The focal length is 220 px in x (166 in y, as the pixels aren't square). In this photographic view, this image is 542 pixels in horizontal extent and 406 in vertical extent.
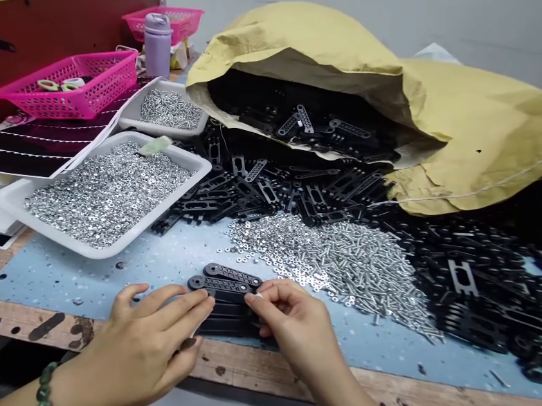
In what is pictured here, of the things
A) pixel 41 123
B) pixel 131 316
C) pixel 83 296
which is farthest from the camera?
pixel 41 123

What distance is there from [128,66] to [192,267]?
0.526 metres

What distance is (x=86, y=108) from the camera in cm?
28.4

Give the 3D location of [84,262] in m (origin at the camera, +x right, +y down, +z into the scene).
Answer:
(-0.229, 0.103, 0.218)

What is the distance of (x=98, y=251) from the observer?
0.188 metres

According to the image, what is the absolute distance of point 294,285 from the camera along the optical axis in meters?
0.277

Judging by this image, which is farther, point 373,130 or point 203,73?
point 373,130

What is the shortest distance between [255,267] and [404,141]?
0.440 m

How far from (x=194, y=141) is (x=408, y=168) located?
39.0cm

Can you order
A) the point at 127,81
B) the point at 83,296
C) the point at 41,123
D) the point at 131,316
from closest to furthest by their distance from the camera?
1. the point at 131,316
2. the point at 83,296
3. the point at 41,123
4. the point at 127,81

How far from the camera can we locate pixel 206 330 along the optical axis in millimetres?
239

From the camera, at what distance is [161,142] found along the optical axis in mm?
303

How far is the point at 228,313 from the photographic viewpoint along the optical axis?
25.8cm

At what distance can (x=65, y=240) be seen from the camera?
0.180 m

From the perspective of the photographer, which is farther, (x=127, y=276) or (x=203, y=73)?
(x=203, y=73)

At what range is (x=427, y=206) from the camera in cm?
44.0

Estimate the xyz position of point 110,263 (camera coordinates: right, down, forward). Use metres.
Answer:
(-0.199, 0.105, 0.231)

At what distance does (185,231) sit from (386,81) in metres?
0.457

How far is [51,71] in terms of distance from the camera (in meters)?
0.319

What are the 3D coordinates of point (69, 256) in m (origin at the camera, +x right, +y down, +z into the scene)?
(-0.249, 0.092, 0.214)

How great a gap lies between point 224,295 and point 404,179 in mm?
408

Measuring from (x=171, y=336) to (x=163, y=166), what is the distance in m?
0.311

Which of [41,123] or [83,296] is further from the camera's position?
[41,123]
